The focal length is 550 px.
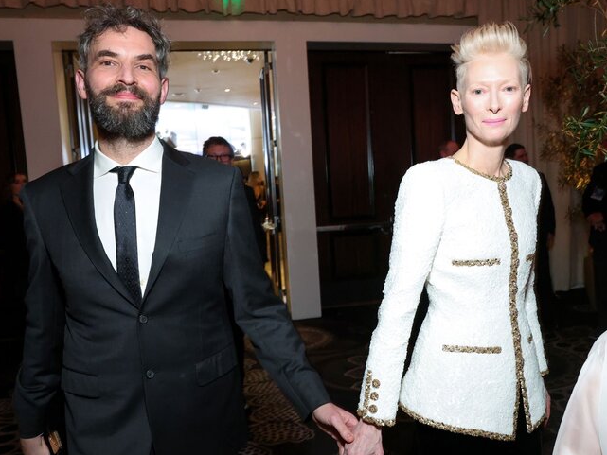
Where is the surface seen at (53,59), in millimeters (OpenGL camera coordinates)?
(-2330, 1570, -5082)

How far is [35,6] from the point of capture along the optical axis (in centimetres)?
489

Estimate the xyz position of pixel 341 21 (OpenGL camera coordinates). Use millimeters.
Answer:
(387, 2118, -5665)

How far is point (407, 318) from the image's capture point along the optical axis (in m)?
1.38

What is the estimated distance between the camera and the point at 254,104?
573 inches

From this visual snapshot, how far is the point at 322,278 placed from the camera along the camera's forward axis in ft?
20.2

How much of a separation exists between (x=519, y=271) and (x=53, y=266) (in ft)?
3.94

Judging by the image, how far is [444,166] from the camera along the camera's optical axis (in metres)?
1.44

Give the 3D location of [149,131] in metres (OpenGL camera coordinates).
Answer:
(-0.40, 0.25, -1.40)

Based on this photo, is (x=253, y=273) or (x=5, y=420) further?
(x=5, y=420)

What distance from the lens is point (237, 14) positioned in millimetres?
5250

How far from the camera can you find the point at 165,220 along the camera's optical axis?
52.5 inches

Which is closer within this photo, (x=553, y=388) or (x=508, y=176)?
(x=508, y=176)

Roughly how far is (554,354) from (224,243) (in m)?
3.71

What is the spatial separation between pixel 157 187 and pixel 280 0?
442 centimetres

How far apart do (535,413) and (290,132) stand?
4.51 m

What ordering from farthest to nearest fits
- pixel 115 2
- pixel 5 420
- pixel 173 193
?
pixel 115 2
pixel 5 420
pixel 173 193

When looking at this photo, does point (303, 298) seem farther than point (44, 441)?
Yes

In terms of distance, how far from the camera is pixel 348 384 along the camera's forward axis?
3913mm

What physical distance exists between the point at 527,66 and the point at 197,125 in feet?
44.6

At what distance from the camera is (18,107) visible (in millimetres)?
5303

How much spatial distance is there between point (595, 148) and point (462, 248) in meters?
1.19

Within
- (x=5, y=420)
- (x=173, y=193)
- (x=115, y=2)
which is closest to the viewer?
(x=173, y=193)
